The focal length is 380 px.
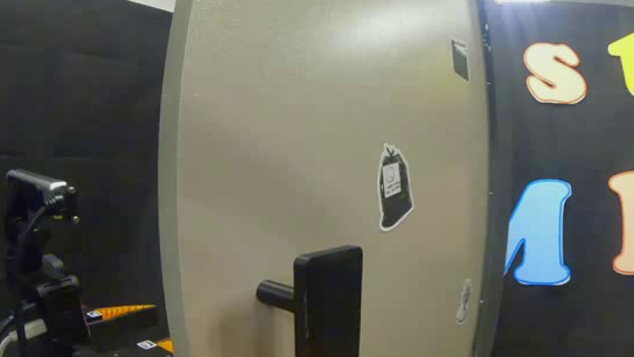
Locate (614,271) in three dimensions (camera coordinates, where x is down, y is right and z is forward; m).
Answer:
(0.237, 0.739, 0.679)

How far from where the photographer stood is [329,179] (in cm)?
17.1

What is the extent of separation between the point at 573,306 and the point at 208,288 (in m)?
0.94

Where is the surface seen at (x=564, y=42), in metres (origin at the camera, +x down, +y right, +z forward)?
(-0.525, 0.785, 0.936)

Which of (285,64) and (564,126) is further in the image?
(564,126)

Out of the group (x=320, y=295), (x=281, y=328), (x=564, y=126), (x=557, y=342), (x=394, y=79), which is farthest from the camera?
(x=564, y=126)

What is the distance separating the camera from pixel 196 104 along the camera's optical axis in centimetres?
11.8

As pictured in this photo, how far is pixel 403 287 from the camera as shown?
0.23m

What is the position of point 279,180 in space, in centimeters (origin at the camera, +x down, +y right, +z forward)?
(0.1, -1.5, 14.7)

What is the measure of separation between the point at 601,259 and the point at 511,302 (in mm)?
270

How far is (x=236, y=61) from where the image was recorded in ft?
0.43

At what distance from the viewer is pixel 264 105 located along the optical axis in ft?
0.47

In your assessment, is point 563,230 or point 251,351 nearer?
point 251,351

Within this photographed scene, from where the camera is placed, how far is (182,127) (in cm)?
11.4

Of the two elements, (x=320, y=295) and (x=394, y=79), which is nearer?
(x=320, y=295)

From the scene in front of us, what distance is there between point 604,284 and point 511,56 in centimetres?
81.3

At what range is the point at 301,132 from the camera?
158 mm

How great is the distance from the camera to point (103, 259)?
64.9 centimetres

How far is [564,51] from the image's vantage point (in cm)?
93.0

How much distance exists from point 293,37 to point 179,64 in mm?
62

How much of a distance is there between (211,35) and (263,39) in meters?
0.03

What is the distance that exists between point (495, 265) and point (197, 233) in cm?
36.6

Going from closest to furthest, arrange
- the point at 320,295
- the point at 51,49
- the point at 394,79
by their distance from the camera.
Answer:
the point at 320,295
the point at 394,79
the point at 51,49
